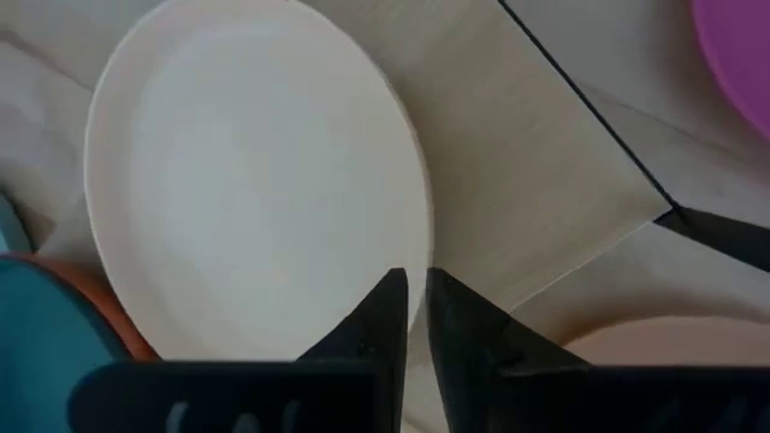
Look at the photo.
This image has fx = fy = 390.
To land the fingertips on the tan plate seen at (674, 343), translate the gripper thirteen centimetres to the right, seven centimetres down and six centimetres forward.
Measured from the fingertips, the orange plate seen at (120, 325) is eighteen centimetres away.
